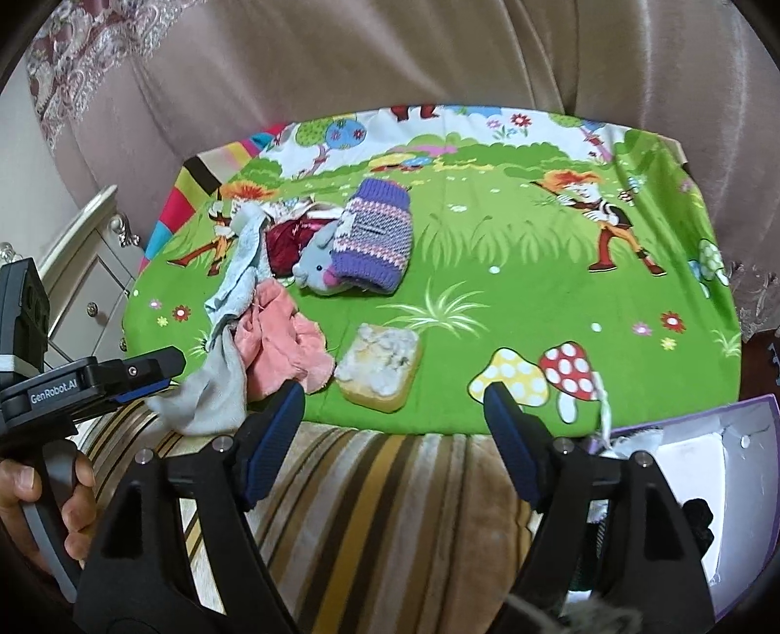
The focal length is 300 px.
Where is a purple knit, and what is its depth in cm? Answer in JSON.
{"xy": [378, 237], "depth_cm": 29.8}
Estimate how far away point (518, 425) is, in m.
0.086
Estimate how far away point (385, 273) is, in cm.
28.3
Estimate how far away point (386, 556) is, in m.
0.105
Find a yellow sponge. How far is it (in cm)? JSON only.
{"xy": [383, 364], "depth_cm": 22.1}
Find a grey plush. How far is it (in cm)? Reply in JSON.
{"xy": [317, 266], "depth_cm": 30.3}
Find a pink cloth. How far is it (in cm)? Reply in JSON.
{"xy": [280, 341], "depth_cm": 23.3}
